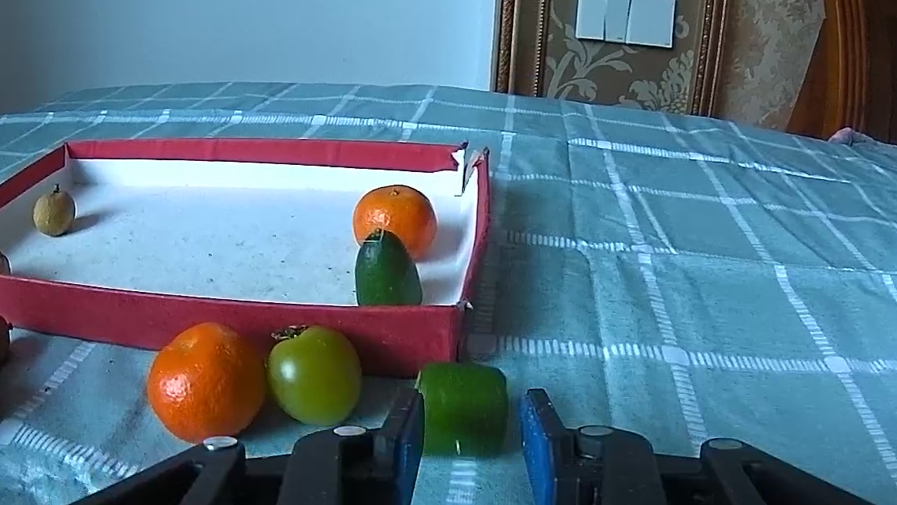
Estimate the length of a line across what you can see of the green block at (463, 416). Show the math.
True span ~ 3.2 cm
Endpoints: (463, 364), (463, 455)
Span in the image = 455 - 364 = 91 px
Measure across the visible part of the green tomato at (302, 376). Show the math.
True span ~ 3.4 cm
Endpoints: (267, 376), (362, 376)
Span in the image = 362 - 267 = 95 px
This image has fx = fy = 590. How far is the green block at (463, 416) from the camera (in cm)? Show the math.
Depth = focal length * true span / span in the image = 590 * 3.2 / 91 = 20.7 cm
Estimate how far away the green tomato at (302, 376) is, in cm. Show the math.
Depth = focal length * true span / span in the image = 590 * 3.4 / 95 = 21.1 cm
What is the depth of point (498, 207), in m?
0.39
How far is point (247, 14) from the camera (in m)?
0.84
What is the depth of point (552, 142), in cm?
52.6
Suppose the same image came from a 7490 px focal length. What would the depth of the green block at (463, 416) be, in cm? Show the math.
Depth = focal length * true span / span in the image = 7490 * 3.2 / 91 = 263.4 cm
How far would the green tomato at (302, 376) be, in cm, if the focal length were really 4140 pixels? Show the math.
Depth = focal length * true span / span in the image = 4140 * 3.4 / 95 = 148.2 cm
